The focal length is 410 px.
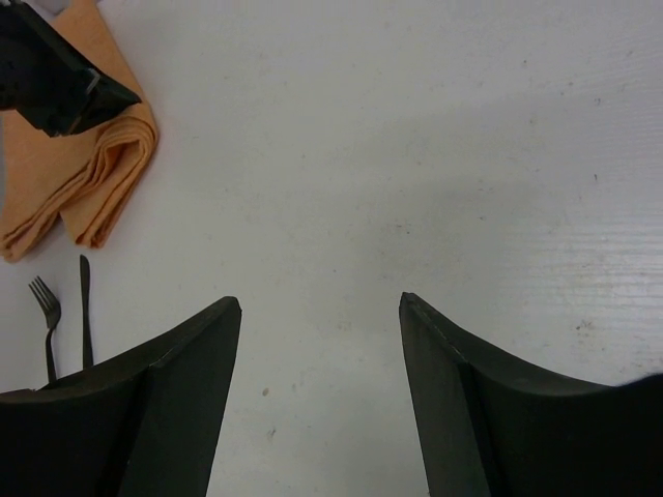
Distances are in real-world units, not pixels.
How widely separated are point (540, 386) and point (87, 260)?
48.2 cm

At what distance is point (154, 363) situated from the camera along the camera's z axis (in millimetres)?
86

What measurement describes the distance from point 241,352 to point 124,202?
9.22 inches

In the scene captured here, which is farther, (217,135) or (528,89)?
(217,135)

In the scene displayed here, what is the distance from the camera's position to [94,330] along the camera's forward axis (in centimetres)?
40.3

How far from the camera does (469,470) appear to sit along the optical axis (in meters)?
0.074

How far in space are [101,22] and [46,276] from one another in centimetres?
35.8

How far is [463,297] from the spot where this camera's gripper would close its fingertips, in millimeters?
106

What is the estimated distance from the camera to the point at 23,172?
52.2 cm

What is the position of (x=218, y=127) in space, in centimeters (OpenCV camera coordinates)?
(-10.4, -11.1, 36.8)

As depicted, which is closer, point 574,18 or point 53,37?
point 574,18

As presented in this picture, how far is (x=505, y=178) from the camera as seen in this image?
227 millimetres

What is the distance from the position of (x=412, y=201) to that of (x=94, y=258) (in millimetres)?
356

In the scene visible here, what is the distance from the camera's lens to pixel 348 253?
268 millimetres

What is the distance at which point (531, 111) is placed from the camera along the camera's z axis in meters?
0.228

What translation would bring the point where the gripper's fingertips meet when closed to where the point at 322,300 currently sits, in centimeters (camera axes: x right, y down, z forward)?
(-0.2, 1.3, 12.0)

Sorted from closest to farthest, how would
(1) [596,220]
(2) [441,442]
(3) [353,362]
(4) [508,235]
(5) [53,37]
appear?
(2) [441,442] → (1) [596,220] → (4) [508,235] → (3) [353,362] → (5) [53,37]

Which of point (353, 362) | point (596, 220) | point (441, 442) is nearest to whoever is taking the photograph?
point (441, 442)

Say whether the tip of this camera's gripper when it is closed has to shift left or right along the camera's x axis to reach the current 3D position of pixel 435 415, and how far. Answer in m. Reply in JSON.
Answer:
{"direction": "right", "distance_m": 0.030}

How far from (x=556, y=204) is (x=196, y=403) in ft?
0.640

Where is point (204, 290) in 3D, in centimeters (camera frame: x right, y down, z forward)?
(-10.3, 3.1, 32.8)

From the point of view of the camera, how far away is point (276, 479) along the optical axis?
25.8 cm

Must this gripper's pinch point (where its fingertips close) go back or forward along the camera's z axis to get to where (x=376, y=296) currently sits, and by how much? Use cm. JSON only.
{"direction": "forward", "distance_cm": 10.1}

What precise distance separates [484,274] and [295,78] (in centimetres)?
22.0

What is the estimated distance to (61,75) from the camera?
34.4 centimetres

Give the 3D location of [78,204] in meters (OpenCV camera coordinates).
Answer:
(-0.285, -0.053, 0.454)

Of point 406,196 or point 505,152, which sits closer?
point 505,152
